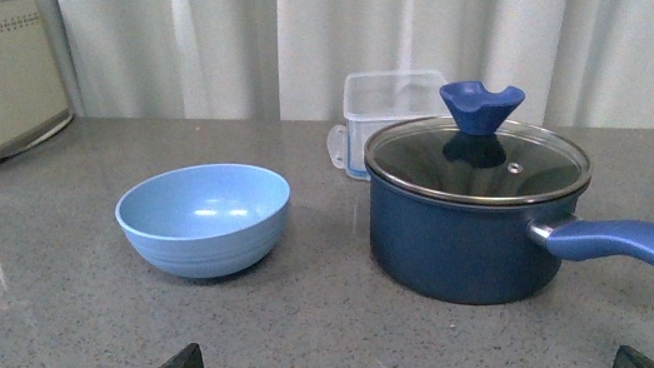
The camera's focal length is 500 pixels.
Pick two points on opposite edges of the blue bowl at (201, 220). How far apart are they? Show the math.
Real span ~ 12.3 cm
Edges: (118, 220), (285, 220)
Span in pixels = 285 - 118 = 167 px
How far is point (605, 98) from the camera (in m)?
0.724
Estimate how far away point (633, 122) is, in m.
0.736
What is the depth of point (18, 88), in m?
0.627
